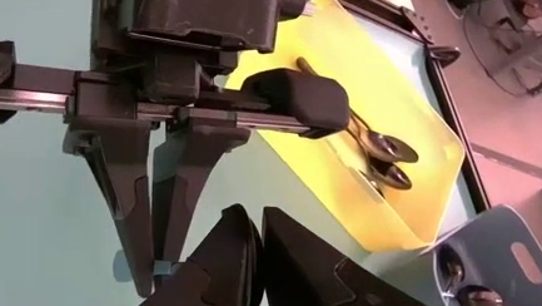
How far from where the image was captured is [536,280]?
1.587 feet

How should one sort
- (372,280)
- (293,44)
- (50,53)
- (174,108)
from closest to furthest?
(372,280), (174,108), (50,53), (293,44)

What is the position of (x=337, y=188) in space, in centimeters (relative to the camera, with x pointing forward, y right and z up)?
(40.7, 6.3, -3.5)

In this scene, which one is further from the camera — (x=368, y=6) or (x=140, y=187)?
(x=368, y=6)

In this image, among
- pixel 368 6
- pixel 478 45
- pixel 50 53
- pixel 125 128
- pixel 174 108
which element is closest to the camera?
pixel 125 128

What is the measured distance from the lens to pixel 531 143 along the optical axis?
2.986 m

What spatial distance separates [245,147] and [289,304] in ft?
1.060

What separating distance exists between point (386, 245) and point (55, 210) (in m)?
0.305

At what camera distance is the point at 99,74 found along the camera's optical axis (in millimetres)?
155

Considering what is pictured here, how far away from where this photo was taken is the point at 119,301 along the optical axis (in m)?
0.272

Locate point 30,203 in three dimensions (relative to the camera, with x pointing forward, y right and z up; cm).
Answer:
(26.3, -16.6, -3.5)

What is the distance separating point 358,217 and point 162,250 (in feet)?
0.914

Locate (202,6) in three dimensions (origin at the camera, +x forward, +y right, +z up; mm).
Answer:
(120, -21, 43)

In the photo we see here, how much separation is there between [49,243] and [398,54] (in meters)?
0.569

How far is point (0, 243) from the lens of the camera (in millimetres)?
242

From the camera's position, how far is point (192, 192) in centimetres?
17.4

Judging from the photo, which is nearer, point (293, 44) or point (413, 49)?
point (293, 44)

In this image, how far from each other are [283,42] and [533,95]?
358.2 cm

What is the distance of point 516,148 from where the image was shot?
281.5cm

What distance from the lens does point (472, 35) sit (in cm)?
325.1

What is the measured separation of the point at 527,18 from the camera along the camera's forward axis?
3418mm

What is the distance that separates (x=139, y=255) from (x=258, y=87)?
9.7cm

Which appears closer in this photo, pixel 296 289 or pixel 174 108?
pixel 296 289
